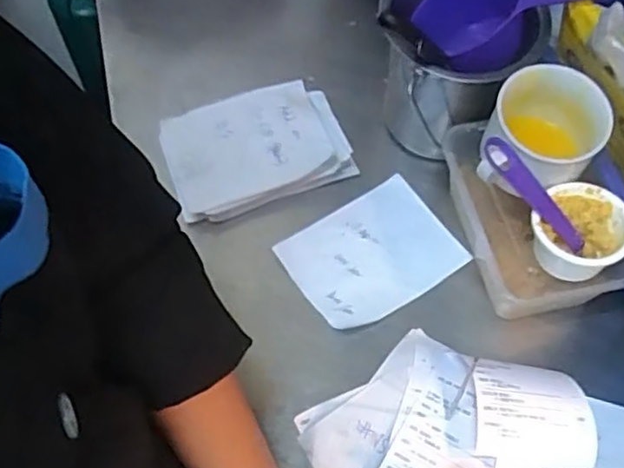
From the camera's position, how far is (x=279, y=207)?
0.579 m

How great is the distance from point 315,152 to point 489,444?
29.3 cm

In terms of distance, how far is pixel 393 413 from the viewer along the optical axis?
17.45 inches

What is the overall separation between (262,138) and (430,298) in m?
0.207

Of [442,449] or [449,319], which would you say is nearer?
[442,449]

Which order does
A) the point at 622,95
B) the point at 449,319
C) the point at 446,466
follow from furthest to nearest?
the point at 449,319 → the point at 622,95 → the point at 446,466

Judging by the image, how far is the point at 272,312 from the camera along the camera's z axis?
1.752 ft

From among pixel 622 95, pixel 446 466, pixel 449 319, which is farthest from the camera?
pixel 449 319

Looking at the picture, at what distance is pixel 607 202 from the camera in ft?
1.553

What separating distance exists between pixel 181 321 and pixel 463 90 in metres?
0.327

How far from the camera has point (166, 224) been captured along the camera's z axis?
0.360 metres

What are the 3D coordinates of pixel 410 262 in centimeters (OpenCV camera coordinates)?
(8.6, 2.7, 55.4)

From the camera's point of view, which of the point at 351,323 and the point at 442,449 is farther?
the point at 351,323

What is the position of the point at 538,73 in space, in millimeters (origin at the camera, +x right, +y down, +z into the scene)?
(170, -116, 492)

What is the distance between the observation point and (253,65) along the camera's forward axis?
2.324 feet

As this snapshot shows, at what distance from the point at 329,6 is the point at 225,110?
199 mm

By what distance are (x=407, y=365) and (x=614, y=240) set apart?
0.179 m

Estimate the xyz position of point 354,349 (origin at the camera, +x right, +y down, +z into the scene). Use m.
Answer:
(0.035, 0.094, 0.511)

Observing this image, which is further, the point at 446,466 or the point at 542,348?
the point at 542,348

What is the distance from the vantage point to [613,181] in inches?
19.13

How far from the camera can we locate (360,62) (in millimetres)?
679

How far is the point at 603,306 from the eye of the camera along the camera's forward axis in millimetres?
534

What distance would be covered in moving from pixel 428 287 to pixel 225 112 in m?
0.245
